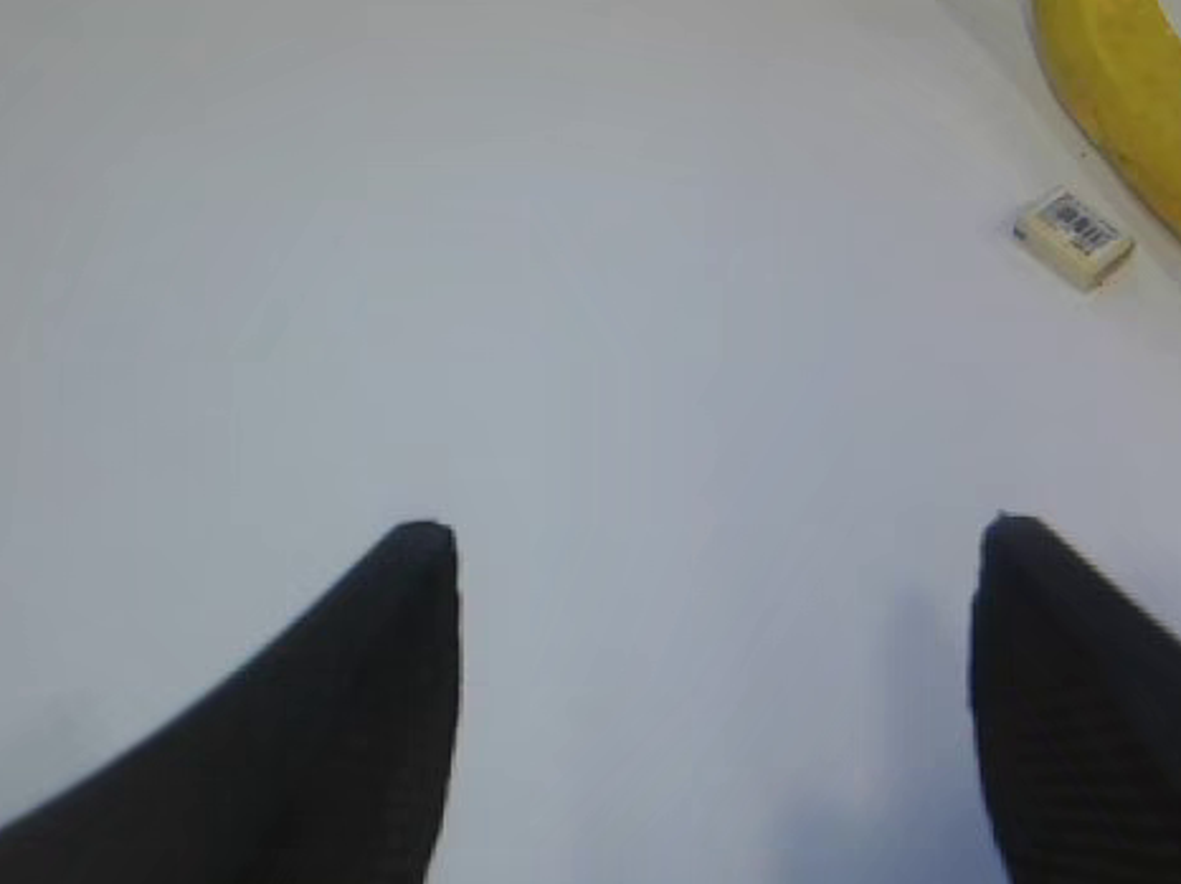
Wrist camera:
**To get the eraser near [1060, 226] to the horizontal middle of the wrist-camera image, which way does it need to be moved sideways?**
left

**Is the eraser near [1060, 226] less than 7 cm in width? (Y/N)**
Y

